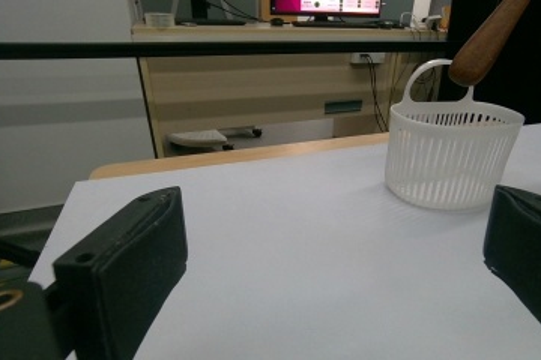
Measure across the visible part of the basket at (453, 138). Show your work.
Physical size ≈ 12.3 cm
Edge pixels: (391, 116), (505, 161)
Size in the image = √((505 − 391)² + (161 − 116)²) = 123 px
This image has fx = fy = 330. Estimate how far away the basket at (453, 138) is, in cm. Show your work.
Distance = focal length × physical size ÷ size in the image = 330 × 12.3 ÷ 123 = 33.0 cm
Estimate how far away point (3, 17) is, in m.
1.001
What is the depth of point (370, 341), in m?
0.204
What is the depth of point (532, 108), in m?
1.084
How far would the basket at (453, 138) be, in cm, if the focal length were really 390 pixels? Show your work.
Distance = focal length × physical size ÷ size in the image = 390 × 12.3 ÷ 123 = 39.0 cm
